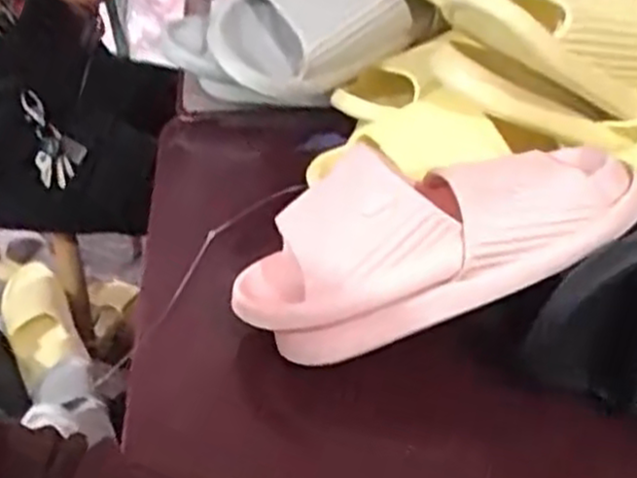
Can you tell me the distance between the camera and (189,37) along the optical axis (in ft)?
2.336

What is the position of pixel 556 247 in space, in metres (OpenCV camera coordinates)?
(0.131, 0.005, 0.418)

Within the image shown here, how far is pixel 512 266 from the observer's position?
0.420 m

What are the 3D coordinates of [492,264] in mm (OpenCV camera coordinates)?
(96, 14, 420)

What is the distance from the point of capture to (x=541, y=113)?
0.531 metres

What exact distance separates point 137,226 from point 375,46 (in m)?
0.614

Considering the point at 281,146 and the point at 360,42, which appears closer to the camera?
the point at 360,42

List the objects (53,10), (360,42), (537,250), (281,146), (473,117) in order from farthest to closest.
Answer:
1. (53,10)
2. (281,146)
3. (360,42)
4. (473,117)
5. (537,250)

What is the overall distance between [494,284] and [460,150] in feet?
0.513

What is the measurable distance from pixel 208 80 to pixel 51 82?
44.2 centimetres

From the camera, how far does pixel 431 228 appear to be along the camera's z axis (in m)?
0.412

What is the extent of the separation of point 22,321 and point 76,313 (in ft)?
0.271

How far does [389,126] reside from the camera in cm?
57.4

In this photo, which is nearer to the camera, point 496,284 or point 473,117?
point 496,284

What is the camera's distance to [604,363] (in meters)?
0.420

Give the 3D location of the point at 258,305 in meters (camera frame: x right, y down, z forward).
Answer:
(-0.034, 0.038, 0.436)

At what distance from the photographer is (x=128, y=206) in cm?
110.9

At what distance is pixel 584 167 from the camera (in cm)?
44.6

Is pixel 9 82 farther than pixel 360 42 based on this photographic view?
Yes

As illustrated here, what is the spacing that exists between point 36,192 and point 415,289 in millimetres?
841

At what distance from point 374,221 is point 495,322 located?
0.286 ft

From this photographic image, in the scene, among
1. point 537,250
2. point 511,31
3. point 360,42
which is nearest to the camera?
point 537,250

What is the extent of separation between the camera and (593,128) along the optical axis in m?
0.540
